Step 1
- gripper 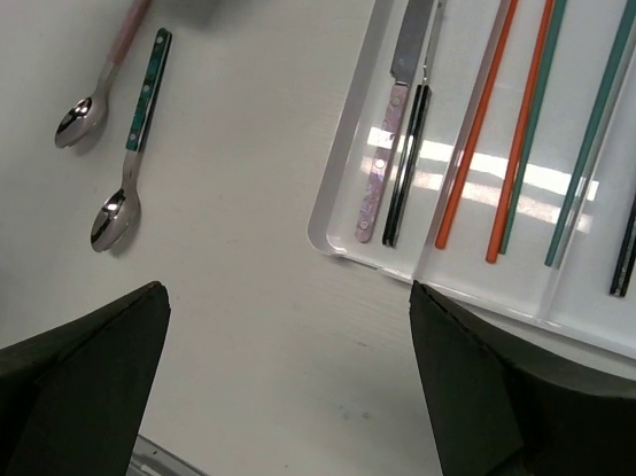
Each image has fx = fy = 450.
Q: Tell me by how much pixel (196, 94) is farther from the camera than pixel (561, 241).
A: about 110 mm
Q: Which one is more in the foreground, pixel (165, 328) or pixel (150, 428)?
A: pixel (165, 328)
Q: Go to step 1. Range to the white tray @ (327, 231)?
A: about 348 mm
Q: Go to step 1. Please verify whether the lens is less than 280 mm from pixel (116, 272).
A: no
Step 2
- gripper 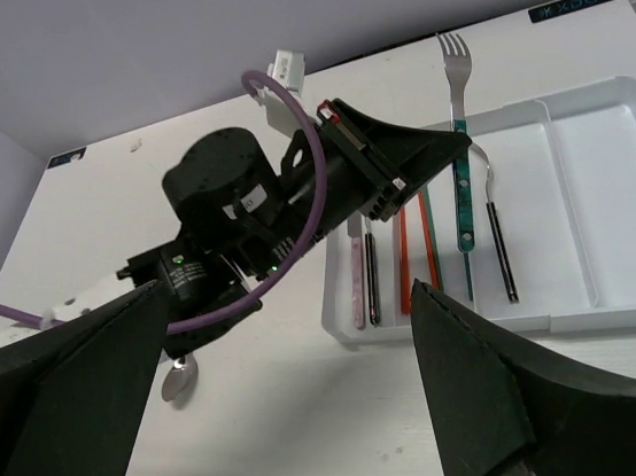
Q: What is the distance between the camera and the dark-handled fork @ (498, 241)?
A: about 486 mm
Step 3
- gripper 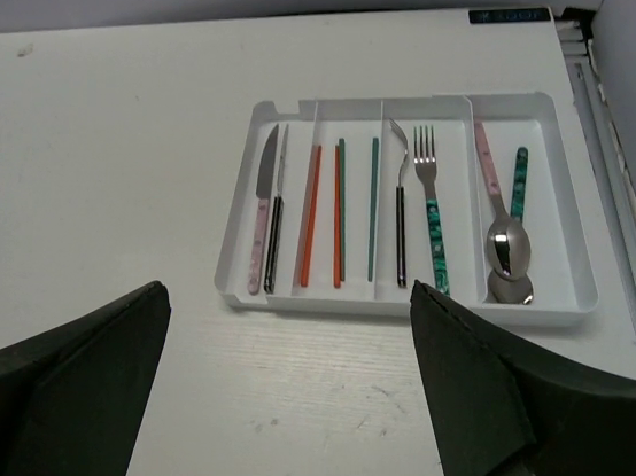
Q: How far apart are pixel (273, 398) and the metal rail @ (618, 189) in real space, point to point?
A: about 447 mm
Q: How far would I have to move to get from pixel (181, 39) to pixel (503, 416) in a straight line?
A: about 758 mm
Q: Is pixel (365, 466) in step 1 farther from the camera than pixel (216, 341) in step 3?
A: no
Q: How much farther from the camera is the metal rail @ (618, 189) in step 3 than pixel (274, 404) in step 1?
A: 158 mm
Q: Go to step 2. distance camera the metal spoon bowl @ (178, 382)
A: about 539 mm
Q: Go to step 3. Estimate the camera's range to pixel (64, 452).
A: about 84 mm
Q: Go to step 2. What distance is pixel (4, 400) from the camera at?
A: about 68 mm
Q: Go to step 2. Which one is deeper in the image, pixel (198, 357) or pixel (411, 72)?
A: pixel (411, 72)
